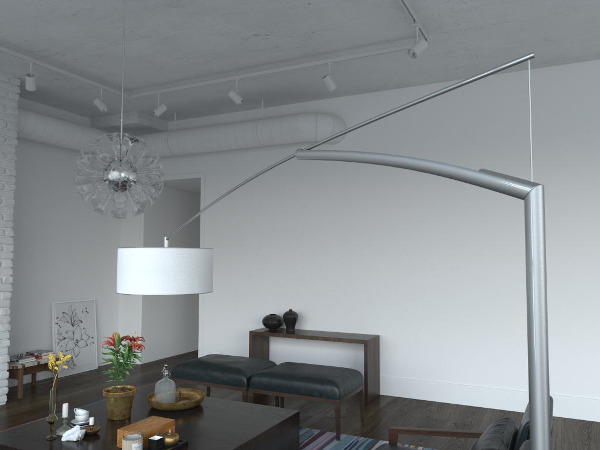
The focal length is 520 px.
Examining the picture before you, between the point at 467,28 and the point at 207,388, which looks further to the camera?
the point at 207,388

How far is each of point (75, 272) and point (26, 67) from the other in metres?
2.60

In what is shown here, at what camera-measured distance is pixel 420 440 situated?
13.3 ft

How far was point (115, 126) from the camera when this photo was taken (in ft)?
21.7

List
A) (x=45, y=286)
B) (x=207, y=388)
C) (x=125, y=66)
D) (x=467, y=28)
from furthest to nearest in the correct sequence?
1. (x=45, y=286)
2. (x=207, y=388)
3. (x=125, y=66)
4. (x=467, y=28)

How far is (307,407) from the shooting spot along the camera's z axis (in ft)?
16.2

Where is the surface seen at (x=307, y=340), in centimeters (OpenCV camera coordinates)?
(8, 130, 584)

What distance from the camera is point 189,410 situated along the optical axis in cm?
347

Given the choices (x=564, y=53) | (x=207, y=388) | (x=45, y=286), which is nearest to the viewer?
(x=564, y=53)

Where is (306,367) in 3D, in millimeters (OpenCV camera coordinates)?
(53, 1234, 4514)

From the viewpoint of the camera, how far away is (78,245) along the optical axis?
21.5 feet

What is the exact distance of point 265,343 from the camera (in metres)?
5.92

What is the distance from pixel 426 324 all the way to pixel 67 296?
4.29 meters

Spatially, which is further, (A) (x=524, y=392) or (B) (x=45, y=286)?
(B) (x=45, y=286)

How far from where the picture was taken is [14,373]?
5.27 meters

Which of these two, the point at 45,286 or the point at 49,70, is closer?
the point at 49,70

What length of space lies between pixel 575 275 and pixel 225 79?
374cm

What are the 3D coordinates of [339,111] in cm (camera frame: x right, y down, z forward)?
(44, -128, 583)

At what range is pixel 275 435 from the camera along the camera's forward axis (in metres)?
3.17

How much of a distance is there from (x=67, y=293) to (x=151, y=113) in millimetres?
2452

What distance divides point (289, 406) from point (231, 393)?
0.78 meters

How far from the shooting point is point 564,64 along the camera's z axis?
4.82 metres

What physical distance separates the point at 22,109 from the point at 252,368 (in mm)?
3609
